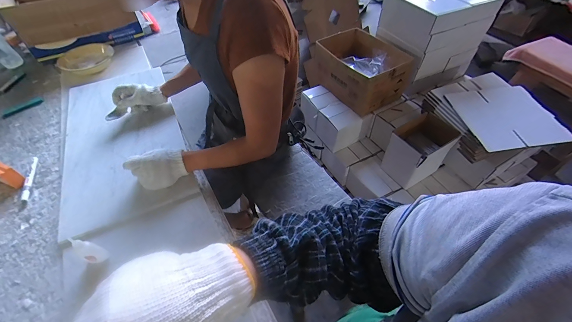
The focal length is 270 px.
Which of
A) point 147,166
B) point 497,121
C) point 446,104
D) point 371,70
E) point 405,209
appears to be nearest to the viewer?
point 405,209

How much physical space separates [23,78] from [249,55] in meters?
1.001

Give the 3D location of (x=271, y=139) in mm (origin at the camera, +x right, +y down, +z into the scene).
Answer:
(-31, -47, 579)

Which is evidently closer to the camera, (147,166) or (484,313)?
(484,313)

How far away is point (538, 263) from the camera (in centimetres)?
14.2

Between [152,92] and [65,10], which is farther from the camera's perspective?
[65,10]

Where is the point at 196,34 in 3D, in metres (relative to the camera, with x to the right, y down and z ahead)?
(-0.178, -0.250, 0.526)

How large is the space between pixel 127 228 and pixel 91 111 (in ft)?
1.470

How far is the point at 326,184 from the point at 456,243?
26.20 inches

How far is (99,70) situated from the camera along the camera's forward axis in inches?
37.39

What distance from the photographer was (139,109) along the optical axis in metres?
0.789

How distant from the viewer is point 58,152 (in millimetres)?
743

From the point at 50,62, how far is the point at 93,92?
311 mm

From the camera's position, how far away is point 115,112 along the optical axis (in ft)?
2.470

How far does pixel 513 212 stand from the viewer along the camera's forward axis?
164mm

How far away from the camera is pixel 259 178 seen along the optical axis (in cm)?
79.8

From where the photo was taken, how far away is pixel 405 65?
114.5 cm

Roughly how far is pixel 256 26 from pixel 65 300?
61.7cm

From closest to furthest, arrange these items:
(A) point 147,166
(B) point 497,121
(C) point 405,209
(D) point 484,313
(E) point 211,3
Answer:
(D) point 484,313, (C) point 405,209, (E) point 211,3, (A) point 147,166, (B) point 497,121

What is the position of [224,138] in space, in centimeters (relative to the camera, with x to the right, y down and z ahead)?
(-17.7, -6.5, 76.6)

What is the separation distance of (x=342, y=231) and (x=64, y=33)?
120.3 cm

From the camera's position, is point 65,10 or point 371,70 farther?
point 371,70

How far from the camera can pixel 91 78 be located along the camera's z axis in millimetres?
922
